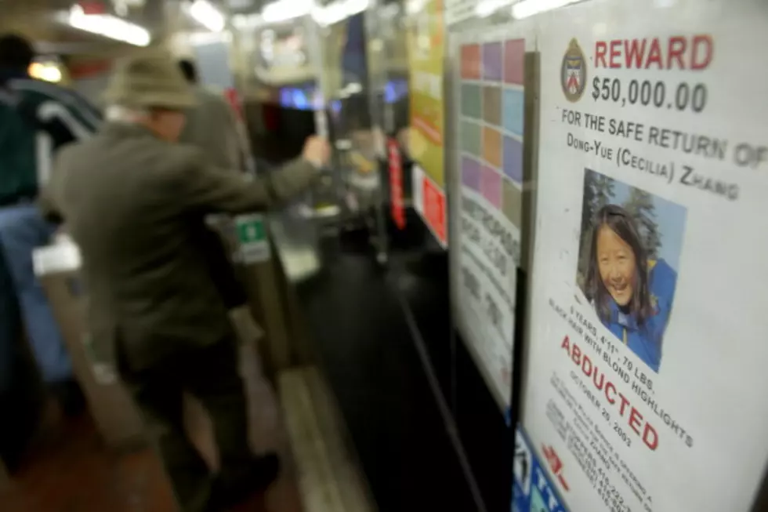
Need depth of the surface at (740, 306) from the camera. In feet, please. Digits only. 2.5
How far off is the man's shoe seen at (244, 481) from whoever took this picture, in feet? Digits only. 7.9
Am I right that the surface at (76, 158) is closer to the camera than the surface at (752, 195), or not? Yes or no? No
I'm wondering how far the man's shoe seen at (244, 481) is from the surface at (752, 195). In feet, please. Digits only. 6.6
Please tell me the depth of the surface at (385, 392) as seen from the camera. In feet, please. Digits only. 6.5
